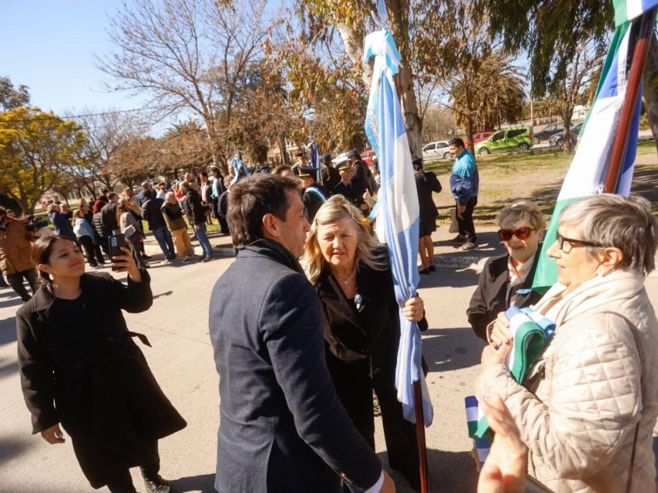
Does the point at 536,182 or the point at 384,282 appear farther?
the point at 536,182

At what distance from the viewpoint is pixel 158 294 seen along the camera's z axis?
23.6 feet

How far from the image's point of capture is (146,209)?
28.9 feet

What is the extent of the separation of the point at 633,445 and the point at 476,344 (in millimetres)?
2818

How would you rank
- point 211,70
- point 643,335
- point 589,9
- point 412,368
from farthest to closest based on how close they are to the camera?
point 211,70 > point 589,9 > point 412,368 > point 643,335

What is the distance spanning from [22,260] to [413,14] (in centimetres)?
899

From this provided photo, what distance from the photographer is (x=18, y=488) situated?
9.78ft

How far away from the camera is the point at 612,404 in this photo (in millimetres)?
1035

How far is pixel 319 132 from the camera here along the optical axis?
11.7m

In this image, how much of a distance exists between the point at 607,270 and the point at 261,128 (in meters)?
18.3

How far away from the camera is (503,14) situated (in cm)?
683

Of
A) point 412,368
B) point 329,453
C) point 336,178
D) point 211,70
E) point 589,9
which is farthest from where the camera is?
point 211,70

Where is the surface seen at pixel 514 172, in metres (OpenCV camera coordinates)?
(8.23, -3.29, 16.28)

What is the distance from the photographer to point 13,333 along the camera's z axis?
20.5 ft

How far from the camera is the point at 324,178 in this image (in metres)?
8.12

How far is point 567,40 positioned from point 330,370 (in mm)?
7021

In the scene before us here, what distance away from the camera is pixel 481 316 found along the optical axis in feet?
8.34

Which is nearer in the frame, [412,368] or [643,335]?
[643,335]

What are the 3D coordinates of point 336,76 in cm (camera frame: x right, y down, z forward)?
(18, -361, 794)

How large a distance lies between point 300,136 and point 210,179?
3.72 metres

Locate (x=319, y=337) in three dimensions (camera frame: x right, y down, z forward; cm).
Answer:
(-3, 32, 133)

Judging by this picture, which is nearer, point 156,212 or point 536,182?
point 156,212

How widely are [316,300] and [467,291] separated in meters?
4.37
